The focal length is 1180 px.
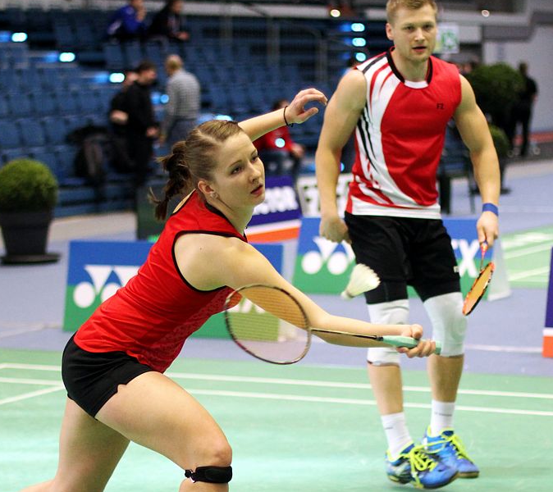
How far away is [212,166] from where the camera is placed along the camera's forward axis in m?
3.54

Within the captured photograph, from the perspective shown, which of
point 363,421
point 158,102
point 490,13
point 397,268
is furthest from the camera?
point 490,13

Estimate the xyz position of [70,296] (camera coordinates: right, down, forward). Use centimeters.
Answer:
(-153, 38, 874)

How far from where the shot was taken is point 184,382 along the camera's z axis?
7.18 metres

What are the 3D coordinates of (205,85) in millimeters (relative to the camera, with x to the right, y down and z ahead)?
(-1256, -2839, 20790)

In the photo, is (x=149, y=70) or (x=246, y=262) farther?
(x=149, y=70)

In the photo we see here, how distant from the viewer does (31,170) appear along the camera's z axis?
11965 mm

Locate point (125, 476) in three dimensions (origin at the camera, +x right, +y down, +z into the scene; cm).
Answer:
(-69, 105, 534)

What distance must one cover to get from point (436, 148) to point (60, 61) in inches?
595

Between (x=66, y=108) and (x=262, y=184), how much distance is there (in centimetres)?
1446

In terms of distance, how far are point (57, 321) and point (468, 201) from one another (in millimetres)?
10281

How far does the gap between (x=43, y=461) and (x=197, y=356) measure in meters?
2.46

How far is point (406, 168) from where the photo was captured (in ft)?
16.8

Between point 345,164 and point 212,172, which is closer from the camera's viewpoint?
point 212,172

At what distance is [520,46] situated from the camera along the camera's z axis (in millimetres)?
36742

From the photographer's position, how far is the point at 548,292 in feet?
24.7

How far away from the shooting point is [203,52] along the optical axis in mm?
21960

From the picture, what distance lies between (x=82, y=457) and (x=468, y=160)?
14968 millimetres

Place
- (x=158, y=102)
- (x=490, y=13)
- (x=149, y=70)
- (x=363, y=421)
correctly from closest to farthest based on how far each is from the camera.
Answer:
(x=363, y=421) < (x=149, y=70) < (x=158, y=102) < (x=490, y=13)

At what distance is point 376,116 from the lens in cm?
515

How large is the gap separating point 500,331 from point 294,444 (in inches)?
127

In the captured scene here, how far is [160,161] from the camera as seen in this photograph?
3833 millimetres

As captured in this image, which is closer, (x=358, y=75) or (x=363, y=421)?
(x=358, y=75)
